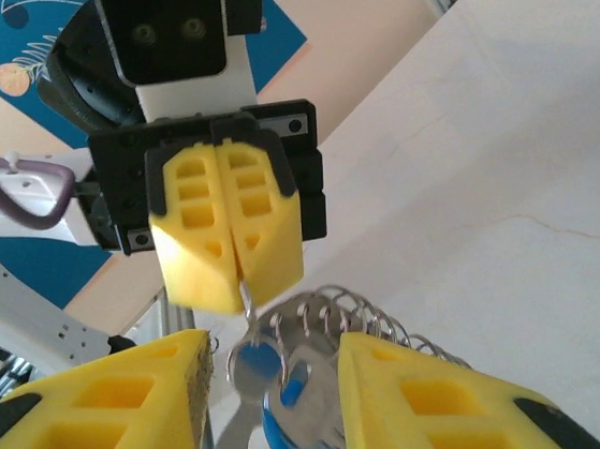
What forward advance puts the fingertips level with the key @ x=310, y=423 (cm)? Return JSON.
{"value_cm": 1.1}
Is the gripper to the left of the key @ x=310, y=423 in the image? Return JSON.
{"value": true}
